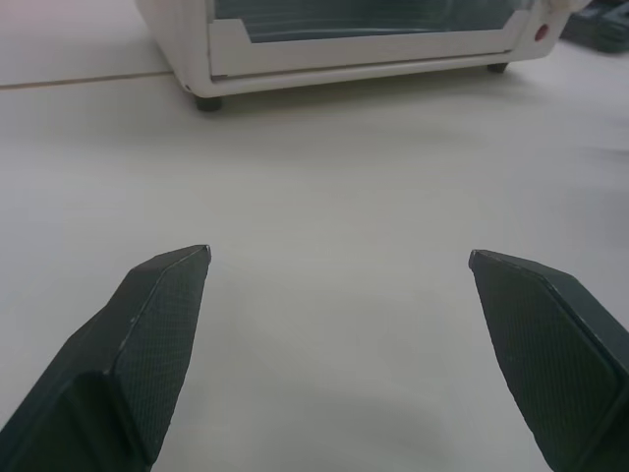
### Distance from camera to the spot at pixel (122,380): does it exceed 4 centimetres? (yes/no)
Yes.

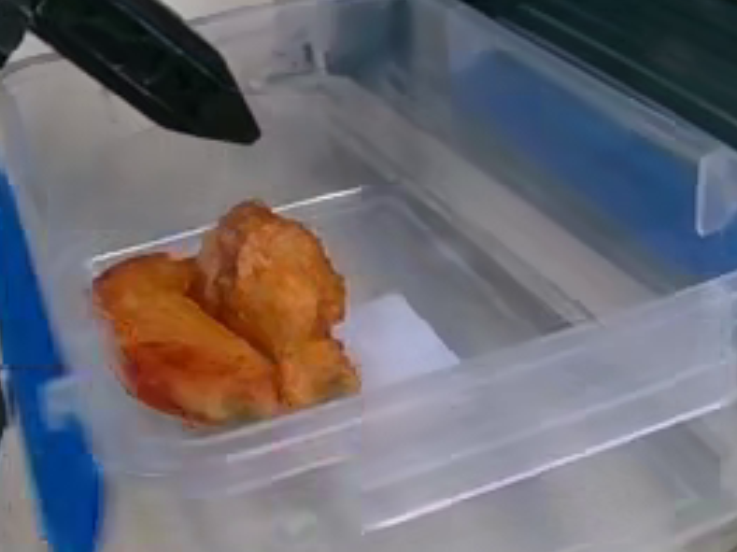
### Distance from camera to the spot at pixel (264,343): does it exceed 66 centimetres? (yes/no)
No.

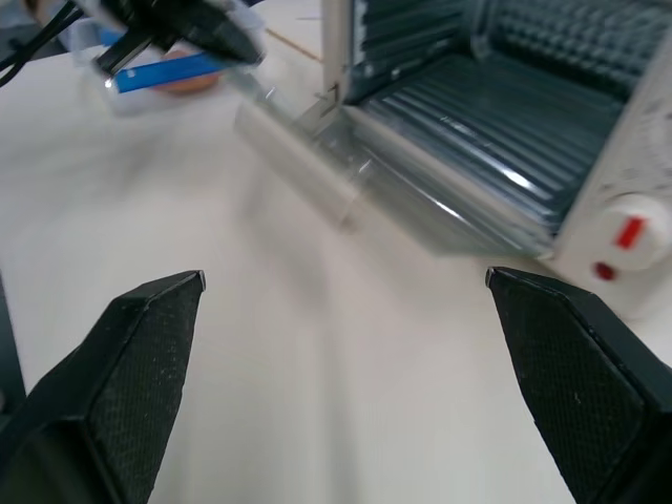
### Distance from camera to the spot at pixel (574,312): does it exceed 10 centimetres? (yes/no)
No.

